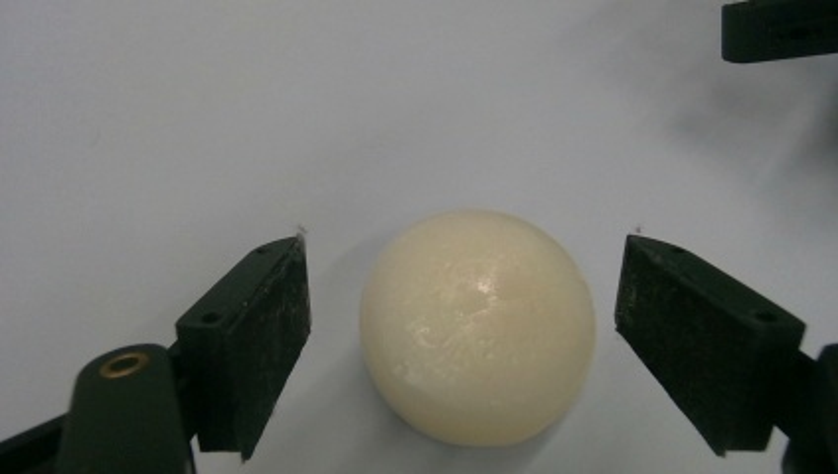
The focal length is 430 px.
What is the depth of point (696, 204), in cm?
18.0
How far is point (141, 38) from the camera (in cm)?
22.1
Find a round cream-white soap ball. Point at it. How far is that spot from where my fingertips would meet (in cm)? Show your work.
Where the fingertips would meet: pixel (455, 265), depth: about 11.4 cm
Round cream-white soap ball: pixel (479, 309), depth: about 11.3 cm
Forward = object depth - fingertip depth = 11.3 - 11.4 = -0.1 cm
Right of the fingertips: about 0.6 cm
Down from the fingertips: about 1.1 cm
Total distance = sqrt(forward^2 + right^2 + down^2) = sqrt((-0.1)^2 + 0.6^2 + 1.1^2) = 1.3 cm
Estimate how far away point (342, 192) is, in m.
0.174
